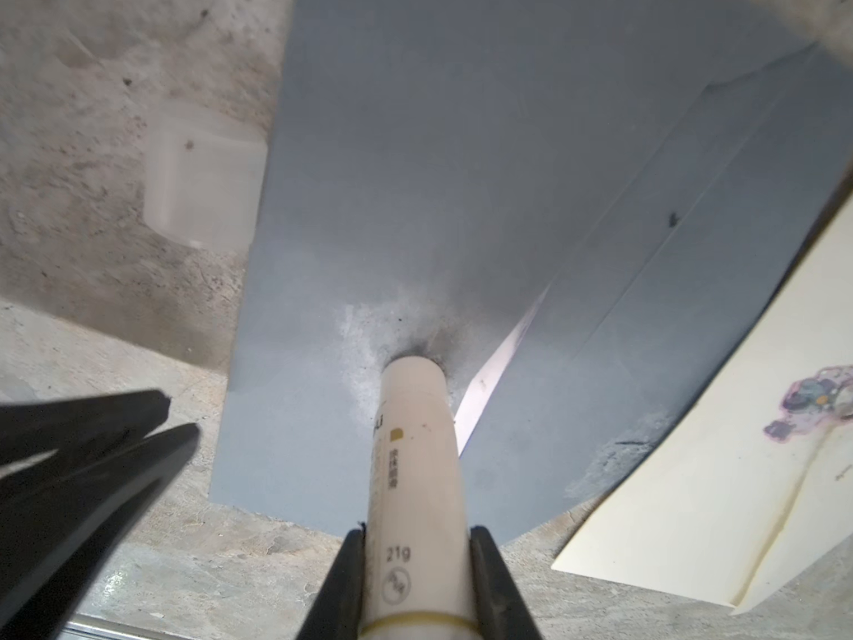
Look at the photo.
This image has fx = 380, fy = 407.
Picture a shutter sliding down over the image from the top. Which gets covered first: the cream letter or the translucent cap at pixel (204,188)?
the translucent cap
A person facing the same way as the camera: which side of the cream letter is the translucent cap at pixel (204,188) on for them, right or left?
left
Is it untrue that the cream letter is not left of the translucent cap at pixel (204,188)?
no
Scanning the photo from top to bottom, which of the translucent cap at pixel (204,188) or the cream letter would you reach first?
the translucent cap
